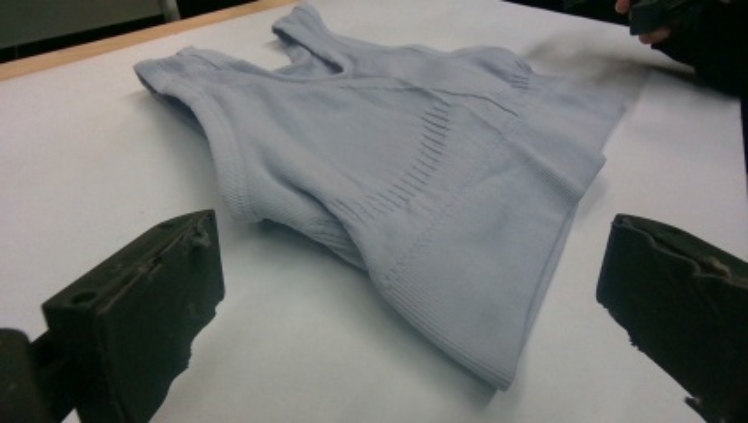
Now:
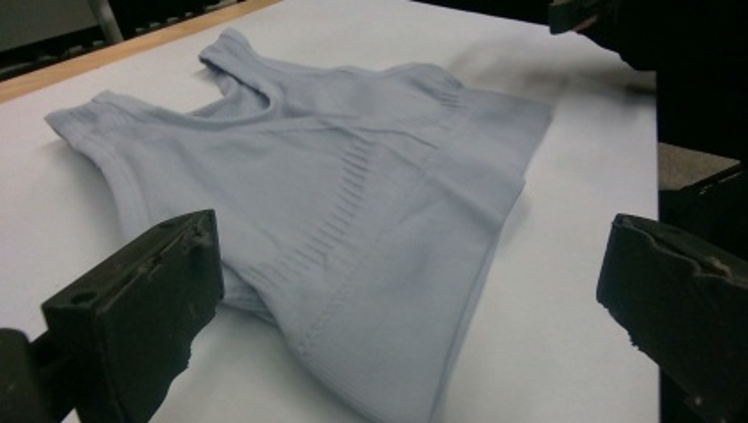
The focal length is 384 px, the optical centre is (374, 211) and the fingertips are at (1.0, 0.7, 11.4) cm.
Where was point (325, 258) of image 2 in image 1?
[408, 203]
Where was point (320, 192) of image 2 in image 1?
[399, 146]
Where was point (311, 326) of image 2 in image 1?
[396, 262]
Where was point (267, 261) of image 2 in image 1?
[353, 198]
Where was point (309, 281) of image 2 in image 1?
[394, 220]
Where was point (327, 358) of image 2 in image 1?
[412, 293]
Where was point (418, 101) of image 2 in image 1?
[489, 80]
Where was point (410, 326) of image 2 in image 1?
[491, 279]
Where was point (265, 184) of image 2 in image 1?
[345, 133]
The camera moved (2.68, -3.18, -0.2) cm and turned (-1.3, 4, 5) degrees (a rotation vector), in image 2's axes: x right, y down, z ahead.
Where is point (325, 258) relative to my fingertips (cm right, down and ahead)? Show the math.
In image 1: (408, 203)
Lens distortion: small
Corrected for the turn = (408, 203) rotated by (1.3, -4, -5) degrees = (380, 193)
Parallax in y = 193 - 258 = -65 px
Pixels from centre = 193 - 211 = -18 px
Depth = (focal length * move down - pixels from centre * move ahead) / parallax = (384 * (-3.18) - (-18) * (-0.2)) / (-65) = (-1221.12 - 3.6) / (-65) = -1224.72 / (-65) = 18.8 cm
Right of the camera = (x - centre x) * depth / focal length = (325 - 374) * 18.8 / 384 = -2.4 cm
Down from the camera = (y - centre y) * depth / focal length = (258 - 211) * 18.8 / 384 = 2.3 cm
From the fingertips = (right, down, depth) - fingertips = (-2.4, 2.3, 18.8) - (1.0, 0.7, 11.4) = (-3.4, 1.6, 7.4) cm
Between the fingers? no
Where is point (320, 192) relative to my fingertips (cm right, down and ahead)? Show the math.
In image 1: (399, 146)
Lens distortion: small
Corrected for the turn = (399, 146) rotated by (1.3, -4, -5) degrees = (366, 136)
Parallax in y = 136 - 192 = -56 px
Pixels from centre = 136 - 211 = -75 px
Depth = (focal length * move down - pixels from centre * move ahead) / parallax = (384 * (-3.18) - (-75) * (-0.2)) / (-56) = (-1221.12 - 15) / (-56) = -1236.12 / (-56) = 22.1 cm
Right of the camera = (x - centre x) * depth / focal length = (320 - 374) * 22.1 / 384 = -3.1 cm
Down from the camera = (y - centre y) * depth / focal length = (192 - 211) * 22.1 / 384 = -1.1 cm
From the fingertips = (right, down, depth) - fingertips = (-3.1, -1.1, 22.1) - (1.0, 0.7, 11.4) = (-4.1, -1.8, 10.7) cm
Between the fingers? no
